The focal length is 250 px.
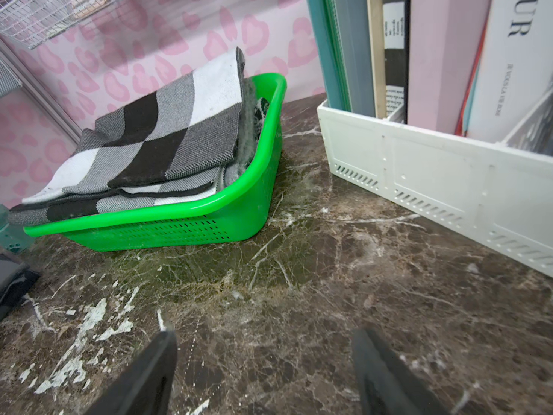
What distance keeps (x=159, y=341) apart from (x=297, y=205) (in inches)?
9.88

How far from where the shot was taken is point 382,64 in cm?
25.5

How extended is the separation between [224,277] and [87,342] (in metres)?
0.182

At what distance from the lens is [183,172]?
0.846 feet

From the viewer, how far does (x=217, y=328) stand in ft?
0.815

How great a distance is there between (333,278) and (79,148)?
0.411 metres

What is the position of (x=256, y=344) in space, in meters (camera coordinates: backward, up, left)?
(-0.227, -0.114, 0.018)

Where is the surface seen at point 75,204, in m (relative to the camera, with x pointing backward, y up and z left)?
(-0.285, 0.003, 0.239)

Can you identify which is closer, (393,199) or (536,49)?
(536,49)

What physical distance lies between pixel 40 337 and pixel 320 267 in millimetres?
380

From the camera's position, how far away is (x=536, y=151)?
20.6cm

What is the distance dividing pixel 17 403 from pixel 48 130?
713 mm

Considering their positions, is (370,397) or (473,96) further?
(473,96)

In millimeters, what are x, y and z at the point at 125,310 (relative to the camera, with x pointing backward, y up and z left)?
(-302, -119, 187)

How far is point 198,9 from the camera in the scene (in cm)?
47.6

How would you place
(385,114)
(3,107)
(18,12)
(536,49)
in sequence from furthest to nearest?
(3,107) > (18,12) > (385,114) > (536,49)

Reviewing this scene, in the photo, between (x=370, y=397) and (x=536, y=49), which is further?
(x=536, y=49)

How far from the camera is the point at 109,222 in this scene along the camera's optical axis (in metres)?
0.256

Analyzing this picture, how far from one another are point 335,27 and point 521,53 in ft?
0.432

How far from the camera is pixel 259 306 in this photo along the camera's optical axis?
250mm

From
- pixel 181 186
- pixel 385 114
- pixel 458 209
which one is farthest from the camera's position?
pixel 385 114

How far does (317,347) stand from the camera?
0.692 ft

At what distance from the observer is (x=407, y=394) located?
0.067 meters
